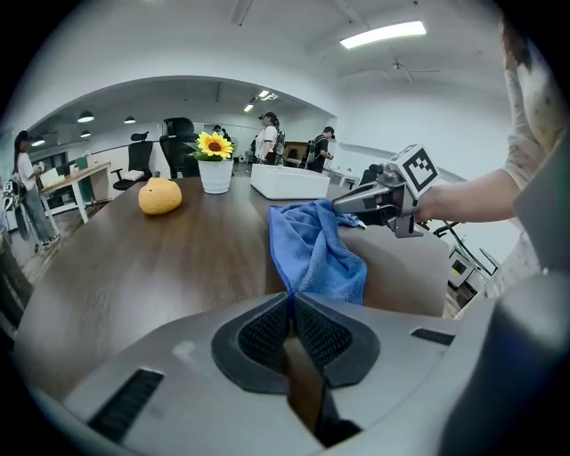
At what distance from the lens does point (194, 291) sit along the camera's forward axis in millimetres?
125

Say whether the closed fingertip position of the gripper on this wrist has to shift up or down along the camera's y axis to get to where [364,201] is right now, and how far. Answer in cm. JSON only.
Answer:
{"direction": "up", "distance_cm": 9.8}

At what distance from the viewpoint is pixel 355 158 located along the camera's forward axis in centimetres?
273.0

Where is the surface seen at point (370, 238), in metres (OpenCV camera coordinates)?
(0.206, 0.026, 0.305)

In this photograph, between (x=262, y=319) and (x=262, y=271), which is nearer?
(x=262, y=319)

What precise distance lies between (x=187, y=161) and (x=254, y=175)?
3.537 feet

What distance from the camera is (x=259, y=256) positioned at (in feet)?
0.636

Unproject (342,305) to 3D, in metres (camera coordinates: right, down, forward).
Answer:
(0.038, 0.054, 0.081)

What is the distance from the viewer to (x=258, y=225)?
269mm

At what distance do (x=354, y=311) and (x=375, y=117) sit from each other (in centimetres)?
353.6

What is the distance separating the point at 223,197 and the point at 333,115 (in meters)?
3.695

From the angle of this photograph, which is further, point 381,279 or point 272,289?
point 381,279

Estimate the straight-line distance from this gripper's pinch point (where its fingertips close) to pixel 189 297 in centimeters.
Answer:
11.6

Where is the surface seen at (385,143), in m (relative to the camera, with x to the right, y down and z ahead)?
(1.919, -1.652, 2.047)

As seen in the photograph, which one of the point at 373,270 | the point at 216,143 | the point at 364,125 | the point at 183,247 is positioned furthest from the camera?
the point at 364,125

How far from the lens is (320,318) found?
0.249 feet

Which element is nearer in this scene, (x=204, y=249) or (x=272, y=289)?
(x=272, y=289)

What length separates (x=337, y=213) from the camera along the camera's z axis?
0.235 m

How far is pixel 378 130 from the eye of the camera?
2077 millimetres

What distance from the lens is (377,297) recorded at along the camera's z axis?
15.6 centimetres

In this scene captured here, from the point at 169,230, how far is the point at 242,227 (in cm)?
13.9

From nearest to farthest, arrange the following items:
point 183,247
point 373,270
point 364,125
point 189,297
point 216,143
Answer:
point 189,297 < point 183,247 < point 373,270 < point 216,143 < point 364,125

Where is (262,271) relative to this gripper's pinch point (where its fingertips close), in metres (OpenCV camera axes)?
(-0.041, 0.004, 0.062)

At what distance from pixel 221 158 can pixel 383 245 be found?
473mm

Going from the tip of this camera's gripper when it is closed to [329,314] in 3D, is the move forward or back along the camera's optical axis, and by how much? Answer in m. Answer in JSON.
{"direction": "back", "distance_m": 0.037}

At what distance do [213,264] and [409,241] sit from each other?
507mm

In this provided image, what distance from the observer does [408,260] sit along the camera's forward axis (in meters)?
0.246
